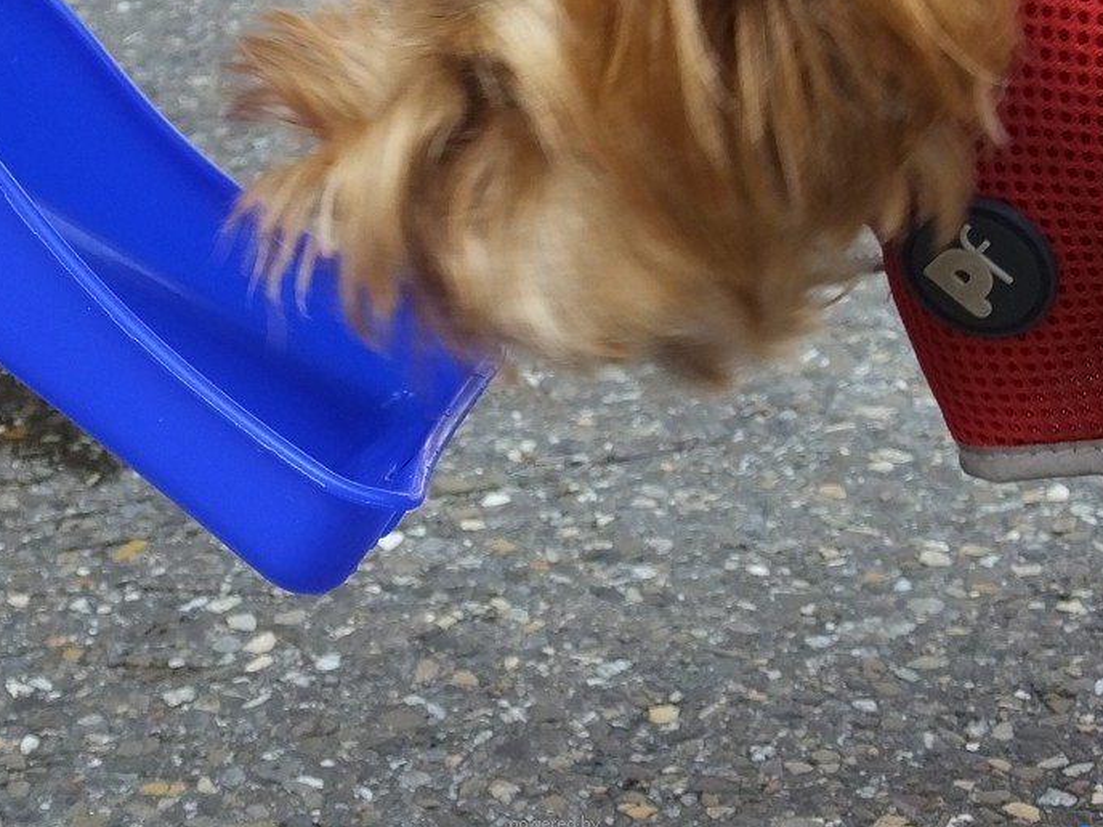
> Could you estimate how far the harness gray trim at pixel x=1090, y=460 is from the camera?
57.8 centimetres
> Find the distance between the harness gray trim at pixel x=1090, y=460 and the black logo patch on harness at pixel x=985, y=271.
5.4 centimetres
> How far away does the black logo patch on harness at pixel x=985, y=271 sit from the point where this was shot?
55.1 centimetres
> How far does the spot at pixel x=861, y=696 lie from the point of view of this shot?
69.6 centimetres
